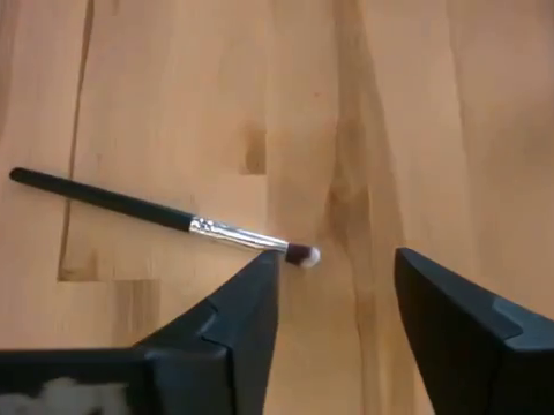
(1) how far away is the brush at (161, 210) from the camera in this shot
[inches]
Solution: 6.5 in
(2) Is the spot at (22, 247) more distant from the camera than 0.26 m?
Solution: No
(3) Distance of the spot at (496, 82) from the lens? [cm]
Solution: 16.9 cm
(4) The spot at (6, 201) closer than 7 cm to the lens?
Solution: No
